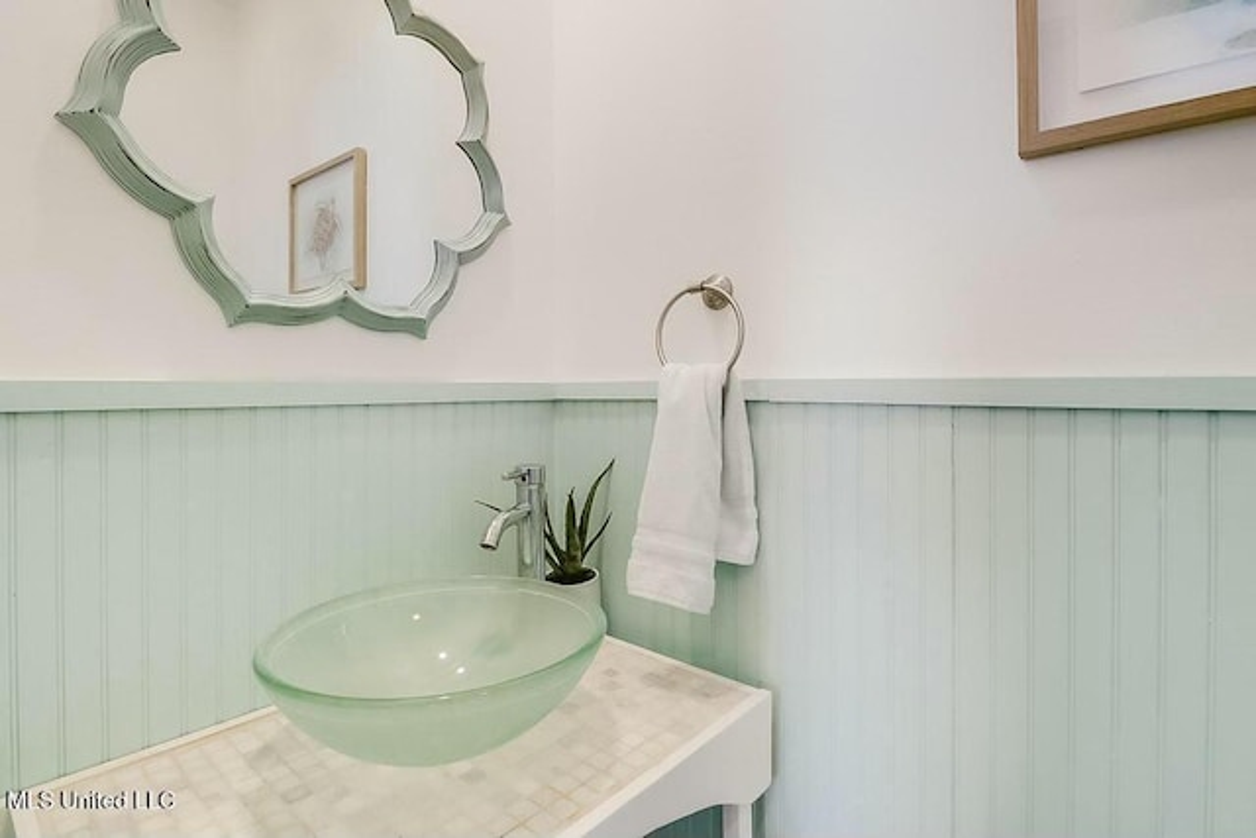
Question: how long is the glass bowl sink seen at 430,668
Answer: 42.4 cm

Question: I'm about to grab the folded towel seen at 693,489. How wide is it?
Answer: 14.8 cm

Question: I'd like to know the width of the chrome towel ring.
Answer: 13.3 cm

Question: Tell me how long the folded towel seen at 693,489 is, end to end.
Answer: 33.4 cm

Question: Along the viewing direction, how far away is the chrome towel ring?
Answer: 105.1 cm

